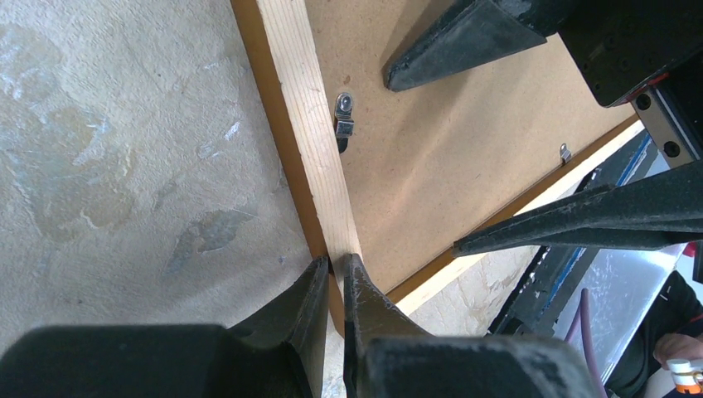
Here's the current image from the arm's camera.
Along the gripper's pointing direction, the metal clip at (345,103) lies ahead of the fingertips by thirty-seven millimetres.
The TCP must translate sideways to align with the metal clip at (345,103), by three millimetres to the right.
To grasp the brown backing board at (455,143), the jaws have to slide right.
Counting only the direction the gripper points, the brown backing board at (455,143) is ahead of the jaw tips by sixty-three millimetres.
